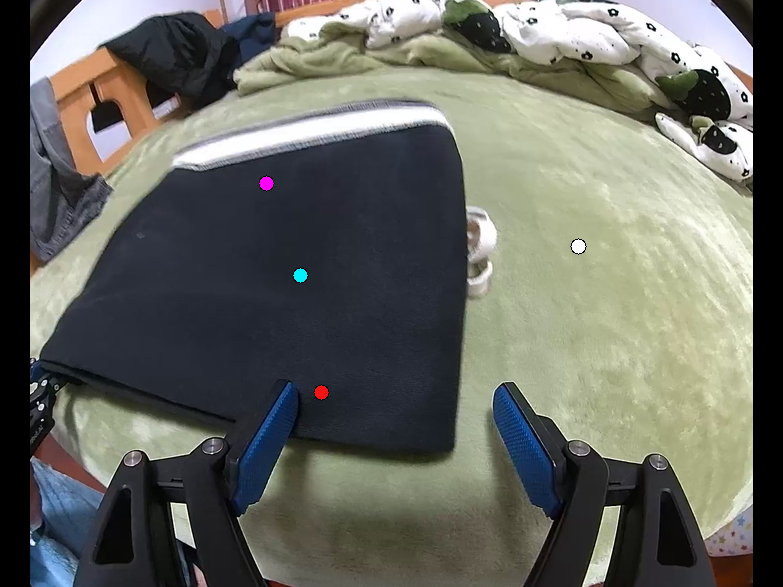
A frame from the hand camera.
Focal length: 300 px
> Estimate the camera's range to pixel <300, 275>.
5.6in
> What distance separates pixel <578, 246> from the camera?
7.5in
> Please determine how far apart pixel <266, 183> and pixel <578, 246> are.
8.9in
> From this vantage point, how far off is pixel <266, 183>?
7.5in
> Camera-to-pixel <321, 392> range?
4.6in
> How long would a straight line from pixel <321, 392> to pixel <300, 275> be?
2.3in
